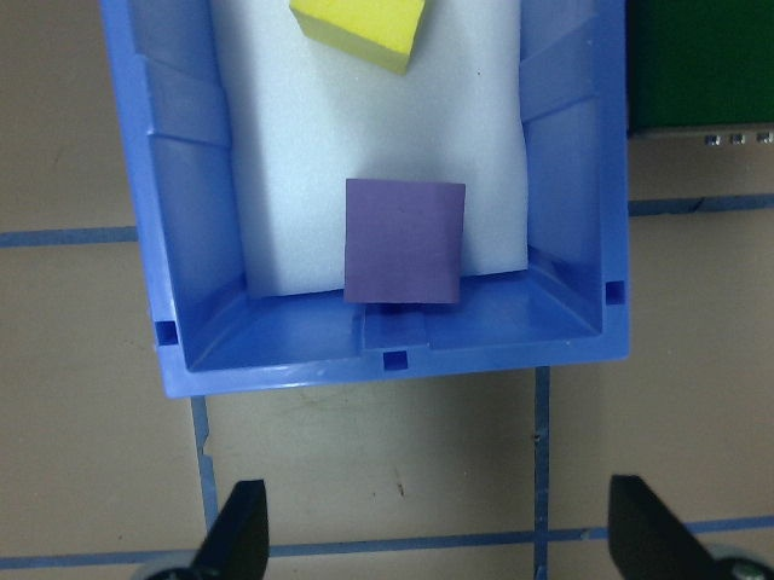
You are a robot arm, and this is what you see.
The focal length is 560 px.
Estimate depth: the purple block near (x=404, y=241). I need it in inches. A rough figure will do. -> 11 in
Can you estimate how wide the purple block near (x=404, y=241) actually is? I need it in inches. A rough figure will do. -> 2 in
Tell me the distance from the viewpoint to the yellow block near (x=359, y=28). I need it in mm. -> 261 mm
